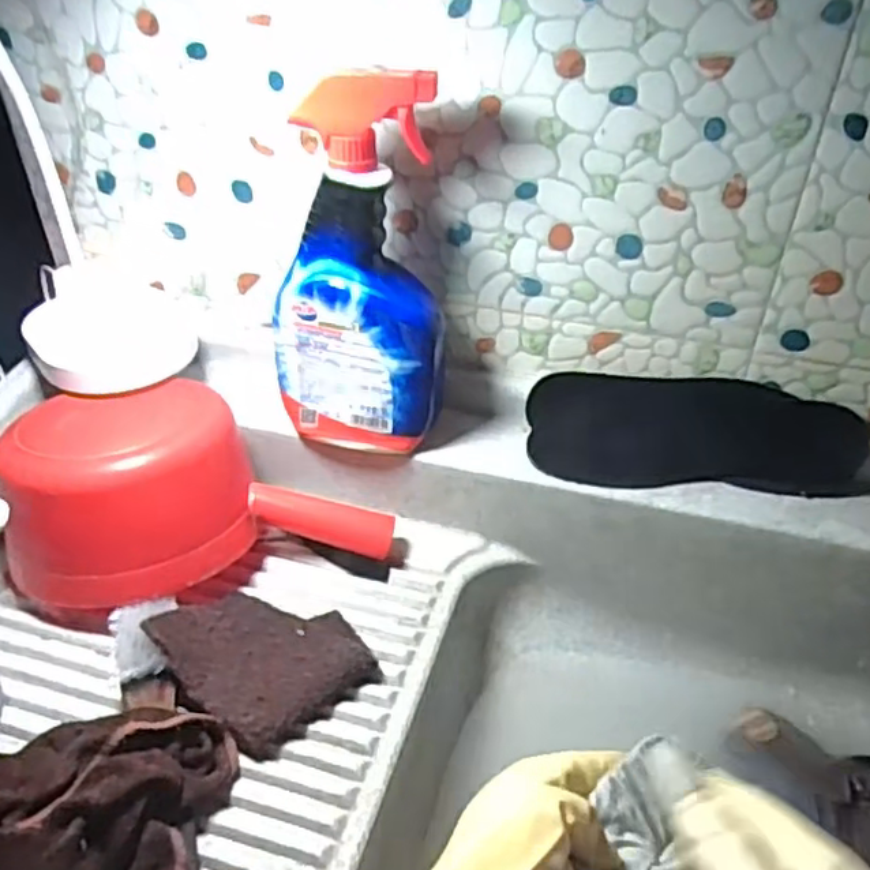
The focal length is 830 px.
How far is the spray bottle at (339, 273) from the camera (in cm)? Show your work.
Edges: (361, 70), (361, 453)
True span ≈ 27.0 cm
Span in the image = 453 - 70 = 383 px
Depth = focal length * true span / span in the image = 830 * 27.0 / 383 = 58.5 cm
